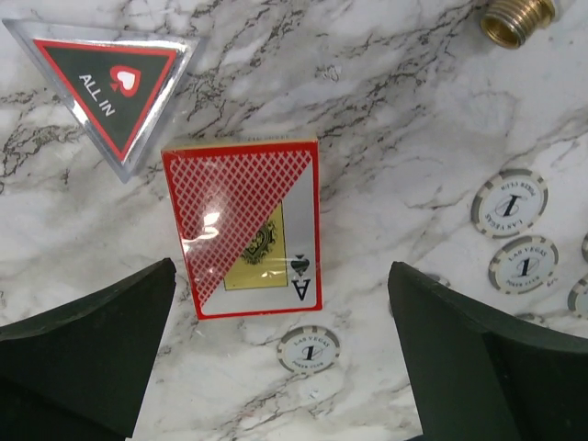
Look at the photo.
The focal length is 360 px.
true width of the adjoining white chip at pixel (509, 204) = 4.0 cm
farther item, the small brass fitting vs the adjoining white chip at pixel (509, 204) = the adjoining white chip
